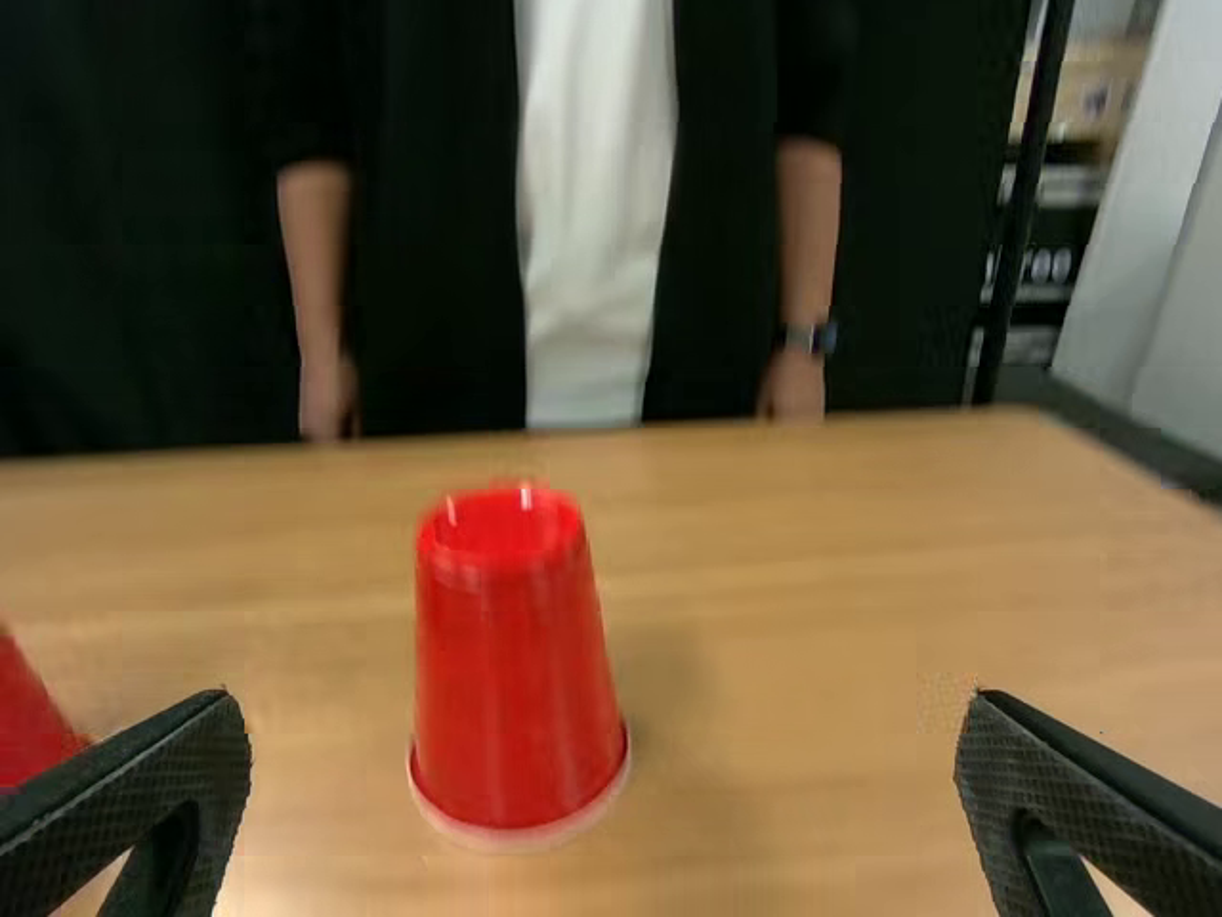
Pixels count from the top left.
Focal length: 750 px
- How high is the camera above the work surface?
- 0.251 m
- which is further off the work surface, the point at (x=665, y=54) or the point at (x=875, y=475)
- the point at (x=665, y=54)
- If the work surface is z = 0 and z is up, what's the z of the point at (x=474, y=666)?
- 0.076 m
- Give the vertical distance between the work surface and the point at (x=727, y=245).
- 0.148 m
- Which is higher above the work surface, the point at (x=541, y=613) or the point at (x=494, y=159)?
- the point at (x=494, y=159)
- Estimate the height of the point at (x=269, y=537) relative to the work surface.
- 0.000 m
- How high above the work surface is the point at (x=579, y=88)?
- 0.272 m
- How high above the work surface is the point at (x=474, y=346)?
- 0.071 m
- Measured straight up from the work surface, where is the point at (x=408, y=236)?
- 0.165 m
